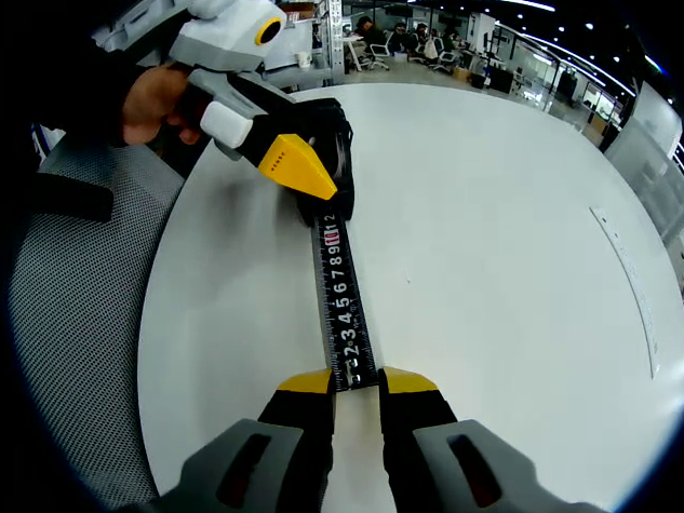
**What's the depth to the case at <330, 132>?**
14.1 centimetres

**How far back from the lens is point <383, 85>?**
40.2 centimetres

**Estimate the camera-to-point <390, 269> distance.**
15.9 centimetres

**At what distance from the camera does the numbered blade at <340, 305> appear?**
13.1 centimetres

